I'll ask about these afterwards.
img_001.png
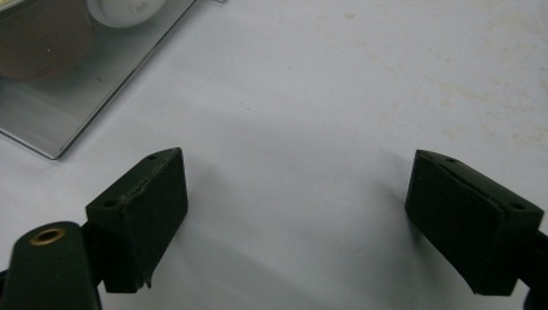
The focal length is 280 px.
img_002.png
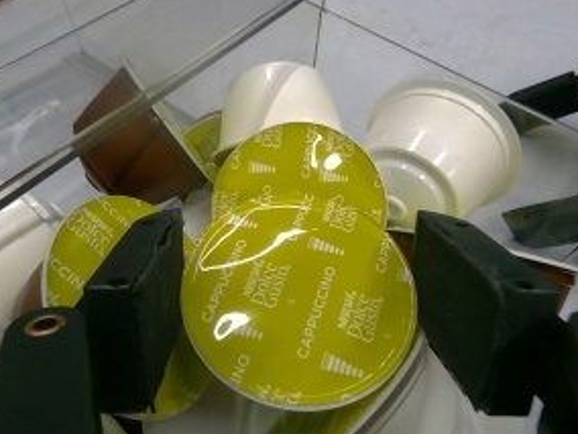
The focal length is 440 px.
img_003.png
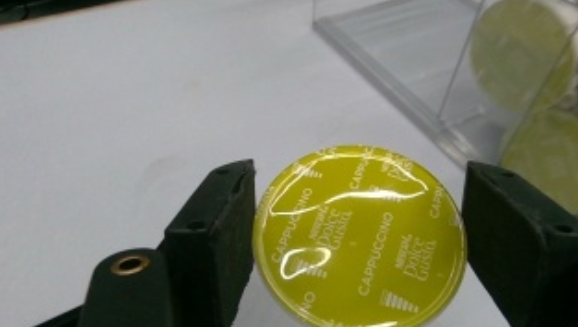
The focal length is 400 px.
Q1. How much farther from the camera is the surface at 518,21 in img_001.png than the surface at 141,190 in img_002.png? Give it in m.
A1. 0.042 m

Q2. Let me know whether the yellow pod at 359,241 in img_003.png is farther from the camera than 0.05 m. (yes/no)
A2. Yes

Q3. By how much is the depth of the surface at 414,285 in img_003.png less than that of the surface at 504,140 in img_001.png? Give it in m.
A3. 0.062 m

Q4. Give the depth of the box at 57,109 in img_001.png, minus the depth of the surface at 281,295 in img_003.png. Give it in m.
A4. 0.043 m

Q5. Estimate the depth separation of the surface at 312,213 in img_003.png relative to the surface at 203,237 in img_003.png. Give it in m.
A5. 0.028 m

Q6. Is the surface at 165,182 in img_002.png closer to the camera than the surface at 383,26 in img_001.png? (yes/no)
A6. Yes

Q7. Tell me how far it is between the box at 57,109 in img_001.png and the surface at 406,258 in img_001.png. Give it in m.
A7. 0.177 m

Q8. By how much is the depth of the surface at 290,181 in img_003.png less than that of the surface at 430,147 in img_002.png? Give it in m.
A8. 0.039 m

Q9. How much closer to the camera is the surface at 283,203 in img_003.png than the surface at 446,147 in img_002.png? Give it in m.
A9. 0.044 m

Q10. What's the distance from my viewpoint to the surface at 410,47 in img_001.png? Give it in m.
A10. 0.176 m

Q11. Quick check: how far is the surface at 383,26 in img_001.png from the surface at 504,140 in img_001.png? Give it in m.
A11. 0.098 m

